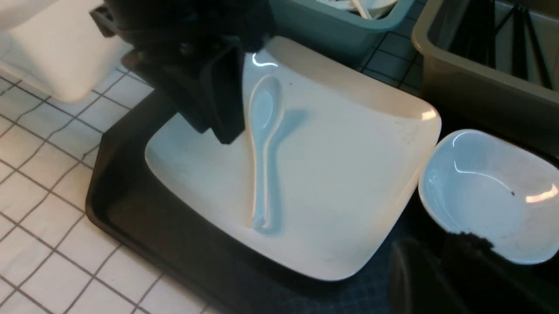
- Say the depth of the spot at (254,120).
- Looks like 42.6 centimeters.
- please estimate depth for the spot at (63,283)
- Somewhere near 33.9 centimeters.
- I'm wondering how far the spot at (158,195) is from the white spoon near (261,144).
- I'd say 11.5 centimeters.
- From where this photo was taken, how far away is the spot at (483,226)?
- Estimated at 37.8 centimeters.
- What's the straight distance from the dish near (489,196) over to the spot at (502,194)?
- ~1.4 centimeters
